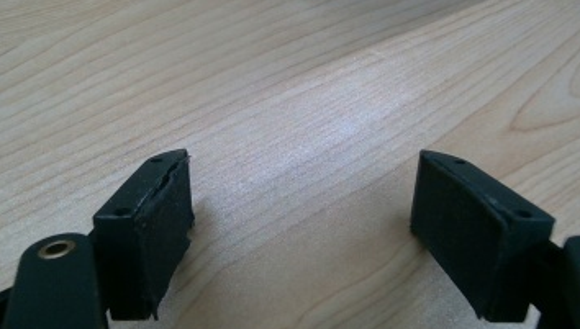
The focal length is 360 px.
The camera is separated from the surface at (213,166) by 11.4 centimeters.
In the real scene, the bare table at (167,56) and the surface at (213,166) are separated by 5.3 centimeters, point to point.
Between the bare table at (167,56) and the surface at (12,213), the one more in the foreground is the surface at (12,213).
Compared with the surface at (151,207), the surface at (407,187) is farther from the lens by 4.6 centimeters.
The surface at (335,159) sits 11.7 centimeters from the camera.
The segment joining the surface at (122,108) and the surface at (151,207) has a length of 6.9 centimeters.
The camera sees the surface at (122,108) at a depth of 12.2 centimeters.
